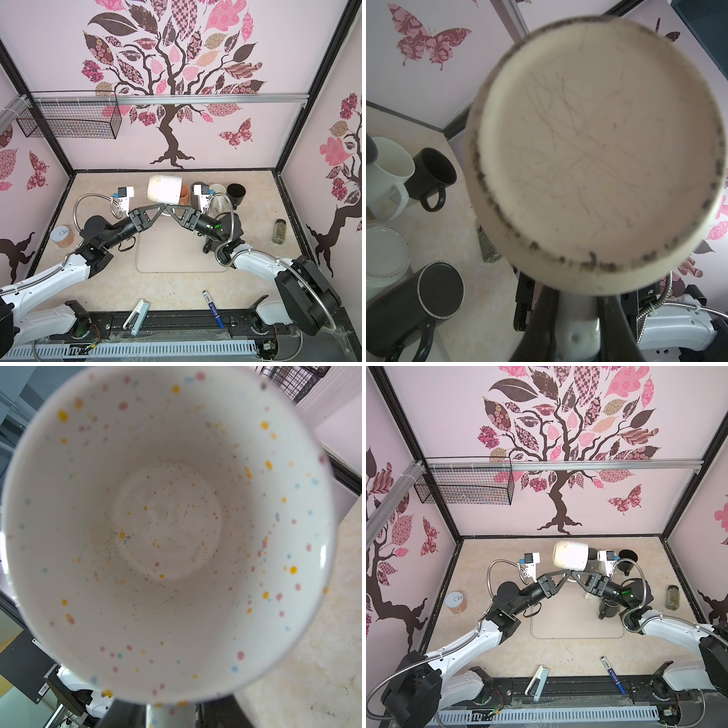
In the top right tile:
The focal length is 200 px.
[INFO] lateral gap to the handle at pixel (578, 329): Right by 0.002 meters
